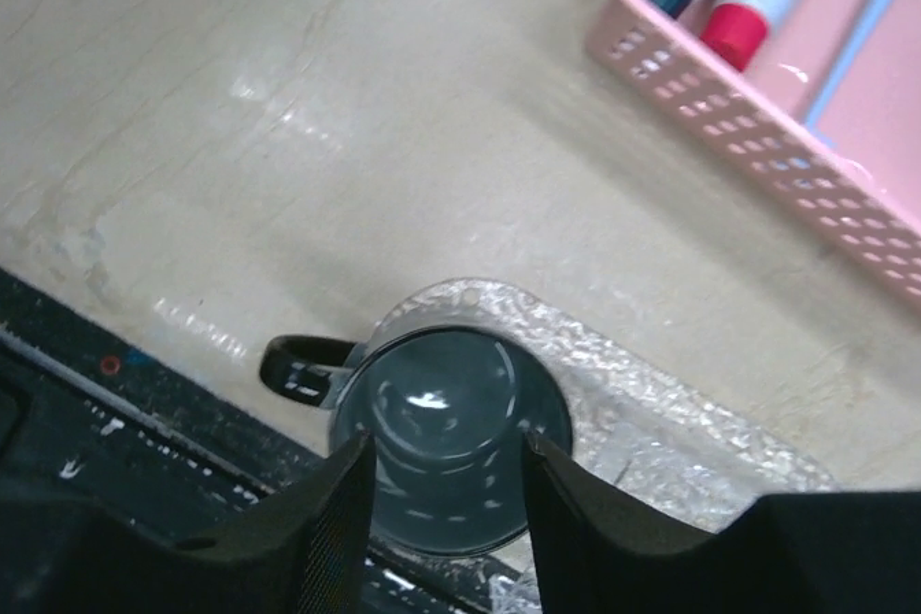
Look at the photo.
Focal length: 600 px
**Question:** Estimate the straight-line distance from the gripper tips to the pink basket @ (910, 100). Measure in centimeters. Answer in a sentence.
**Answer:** Measured at the fingertips, my distance to the pink basket @ (910, 100) is 31.6 cm.

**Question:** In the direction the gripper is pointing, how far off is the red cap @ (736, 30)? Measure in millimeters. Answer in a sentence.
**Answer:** Depth-wise, along the approach, the red cap @ (736, 30) lies in front of the fingers by 190 mm.

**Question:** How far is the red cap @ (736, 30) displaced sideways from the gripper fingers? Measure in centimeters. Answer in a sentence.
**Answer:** The left/right displacement of the red cap @ (736, 30) relative to the tool tip is 13.0 cm to the right.

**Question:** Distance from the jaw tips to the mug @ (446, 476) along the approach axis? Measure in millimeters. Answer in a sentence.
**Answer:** Measured along the approach axis, the fingertips are short of the mug @ (446, 476) by 47 mm.

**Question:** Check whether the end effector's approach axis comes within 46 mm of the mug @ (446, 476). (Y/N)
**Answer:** N.

